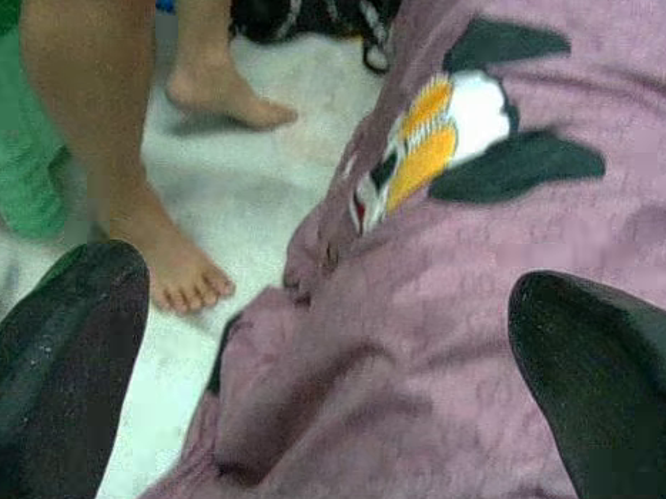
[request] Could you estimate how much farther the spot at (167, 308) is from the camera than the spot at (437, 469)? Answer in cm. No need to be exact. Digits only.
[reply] 51
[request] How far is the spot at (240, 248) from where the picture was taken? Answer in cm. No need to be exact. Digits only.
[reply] 85
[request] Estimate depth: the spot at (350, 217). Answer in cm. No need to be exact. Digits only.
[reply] 54
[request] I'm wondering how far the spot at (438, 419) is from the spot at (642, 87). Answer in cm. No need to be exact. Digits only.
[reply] 29
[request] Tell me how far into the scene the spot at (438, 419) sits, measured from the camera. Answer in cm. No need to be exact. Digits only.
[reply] 26
